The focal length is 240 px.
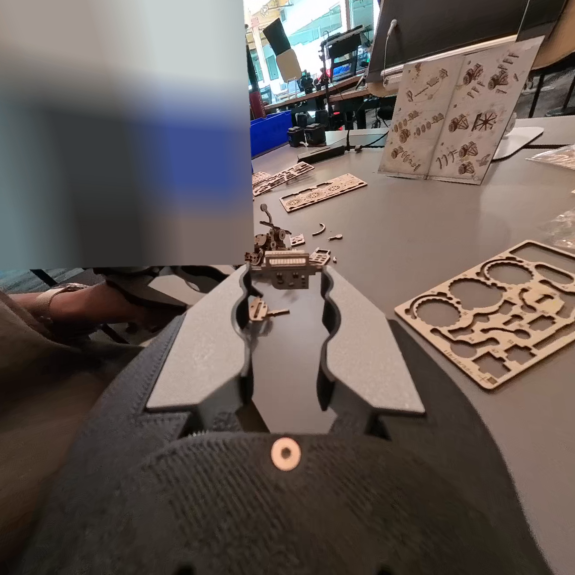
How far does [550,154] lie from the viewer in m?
0.366

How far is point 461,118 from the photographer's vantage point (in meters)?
0.366

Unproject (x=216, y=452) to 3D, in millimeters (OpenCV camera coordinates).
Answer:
(-15, 34, 50)

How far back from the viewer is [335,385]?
7.1cm

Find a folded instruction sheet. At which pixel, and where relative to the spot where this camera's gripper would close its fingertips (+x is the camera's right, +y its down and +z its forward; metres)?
(460, 105), offset (0.262, -0.260, 0.212)

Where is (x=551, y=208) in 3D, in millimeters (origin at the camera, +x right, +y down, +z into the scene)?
(307, -92, 280)

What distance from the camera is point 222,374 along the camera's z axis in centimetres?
7.1

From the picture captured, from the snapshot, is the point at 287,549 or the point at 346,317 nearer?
the point at 287,549

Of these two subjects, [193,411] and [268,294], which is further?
[268,294]

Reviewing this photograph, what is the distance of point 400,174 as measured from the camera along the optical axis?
0.445 meters

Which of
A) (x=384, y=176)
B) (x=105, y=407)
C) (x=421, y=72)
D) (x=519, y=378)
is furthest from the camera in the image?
(x=384, y=176)

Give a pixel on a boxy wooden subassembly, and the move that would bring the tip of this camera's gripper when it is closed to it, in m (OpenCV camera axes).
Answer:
(287,270), offset (0.000, 0.004, -0.010)

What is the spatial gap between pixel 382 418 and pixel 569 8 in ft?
1.680

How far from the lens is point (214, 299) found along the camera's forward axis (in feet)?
0.331

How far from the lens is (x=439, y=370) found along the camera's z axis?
0.072m

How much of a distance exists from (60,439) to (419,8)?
737mm

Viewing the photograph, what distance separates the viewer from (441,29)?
1.241ft

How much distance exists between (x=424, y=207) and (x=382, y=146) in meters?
0.386

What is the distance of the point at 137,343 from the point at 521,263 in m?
1.641
